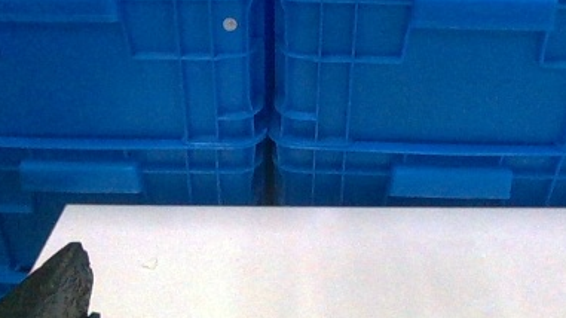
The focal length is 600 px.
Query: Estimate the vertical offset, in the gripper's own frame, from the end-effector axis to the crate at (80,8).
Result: It's 0.073 m down in the gripper's frame.
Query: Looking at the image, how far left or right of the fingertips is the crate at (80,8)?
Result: My estimate is 0.155 m to the left.
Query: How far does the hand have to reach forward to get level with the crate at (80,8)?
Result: Something like 0.338 m.
